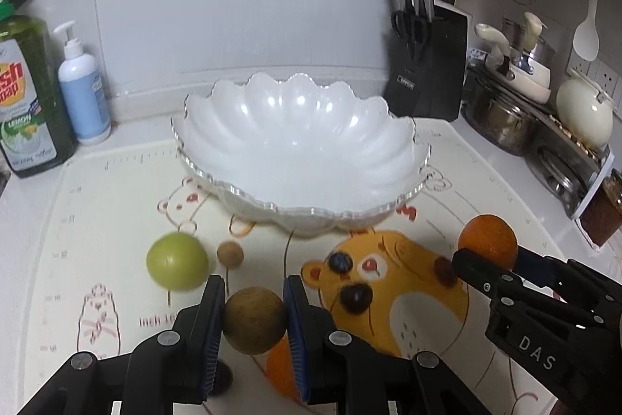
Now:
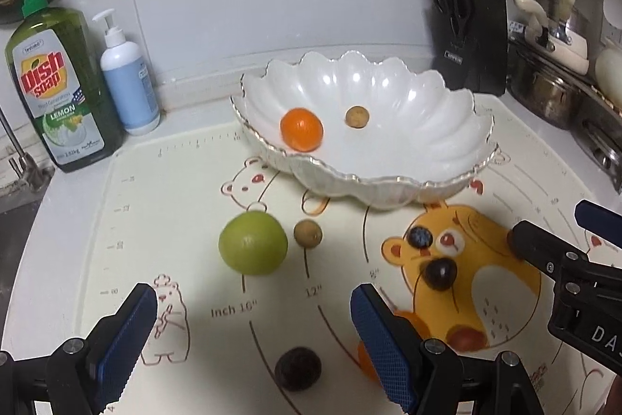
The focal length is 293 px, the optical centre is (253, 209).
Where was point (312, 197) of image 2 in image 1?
[240, 220]
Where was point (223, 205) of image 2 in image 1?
[158, 222]
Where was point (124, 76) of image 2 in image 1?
[79, 88]
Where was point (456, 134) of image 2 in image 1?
[393, 161]
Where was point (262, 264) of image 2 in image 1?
[184, 281]
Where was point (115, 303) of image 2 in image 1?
[58, 308]
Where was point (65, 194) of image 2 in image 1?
[18, 200]
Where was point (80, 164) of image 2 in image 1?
[33, 171]
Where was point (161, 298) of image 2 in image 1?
[97, 306]
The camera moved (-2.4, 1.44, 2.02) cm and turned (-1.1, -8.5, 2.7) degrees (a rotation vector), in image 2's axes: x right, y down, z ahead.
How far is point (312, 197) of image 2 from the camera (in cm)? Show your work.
Match in image 1: (240, 220)
Lens distortion: small
Corrected for the turn = (240, 220) rotated by (1.1, 8.5, -2.7) degrees = (284, 214)
Shift in x = 284 - 312 = -28 px
Pixels from centre = 284 - 253 = 31 px
Depth = (focal length * move right - pixels from centre * move ahead) / shift = (293 * (-2.4) - 31 * 2.02) / (-28) = (-703.2 - 62.62) / (-28) = -765.82 / (-28) = 27.4 cm
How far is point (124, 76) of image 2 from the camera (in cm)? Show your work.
Match in image 1: (79, 88)
Lens distortion: too large to triangulate
Estimated depth ≈ 32.2 cm
